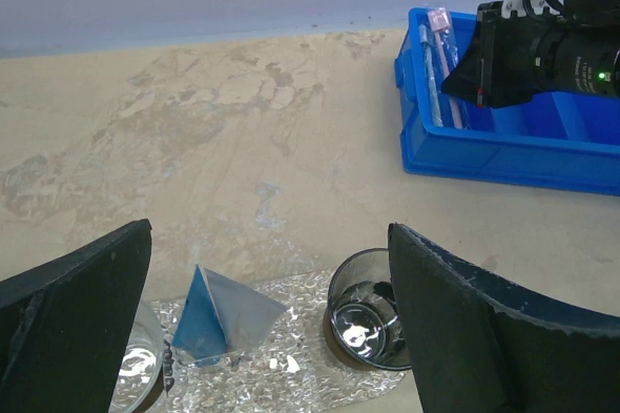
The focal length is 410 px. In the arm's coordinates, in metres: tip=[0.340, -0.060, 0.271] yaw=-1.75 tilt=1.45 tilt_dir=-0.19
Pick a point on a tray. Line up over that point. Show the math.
Tray: at (294, 387)
Going straight down, the gripper lands at: (265, 308)
Offset right in the picture ≈ 0.027 m
Offset up in the picture ≈ -0.022 m
Picture right, in the arm's axes = (cos(yaw), sin(yaw)) = (cos(-1.75), sin(-1.75)) = (-0.178, -0.984)
Picture up, in the arm's axes = (-sin(yaw), cos(yaw)) = (0.984, -0.178)
Move = offset right × picture right + offset up × picture up = 0.027 × (-0.178, -0.984) + (-0.022) × (0.984, -0.178) = (-0.026, -0.023) m
Target = tip + move = (0.340, -0.060) + (-0.026, -0.023) = (0.314, -0.083) m
Distance to move = √((-0.026)² + (-0.023)²) = 0.035 m
Already lined up (within 0.02 m)? 0.035 ≥ 0.02, so no
